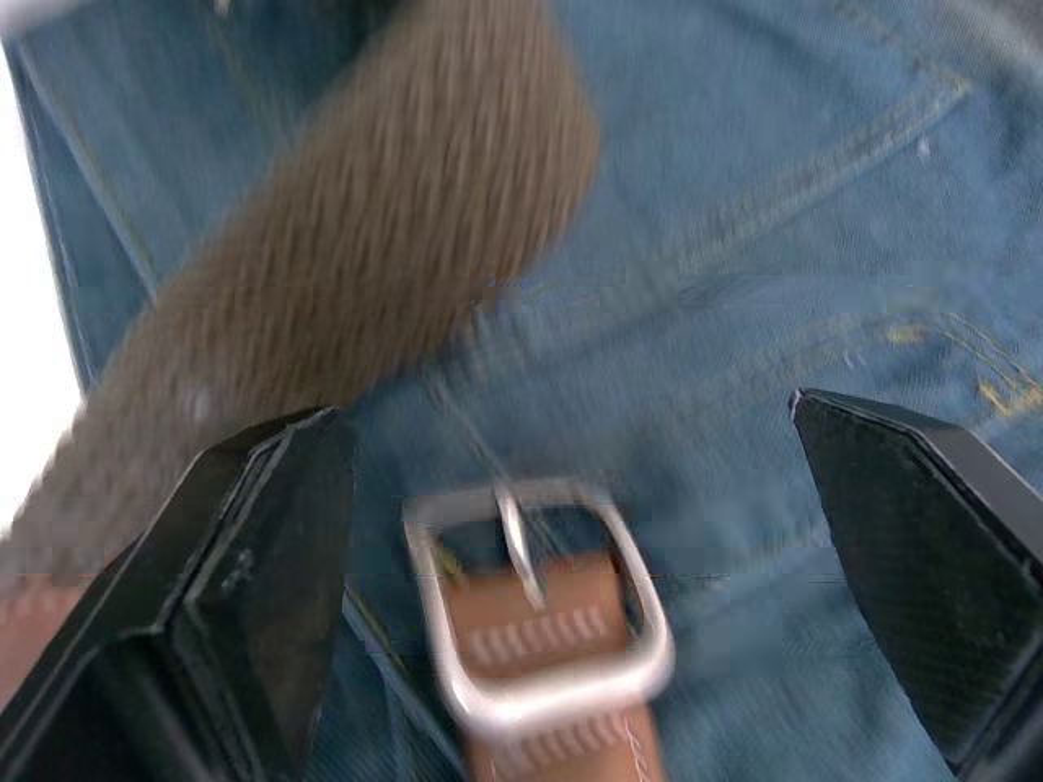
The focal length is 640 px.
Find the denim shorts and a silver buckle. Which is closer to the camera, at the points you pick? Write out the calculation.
Denim shorts: at (812, 210), depth ≈ 19.0 cm
Silver buckle: at (551, 699), depth ≈ 11.1 cm
Compare the depths: 11.1 < 19.0
Answer: silver buckle
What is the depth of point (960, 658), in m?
0.064
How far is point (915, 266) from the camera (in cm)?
18.5
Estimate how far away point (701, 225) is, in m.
0.184
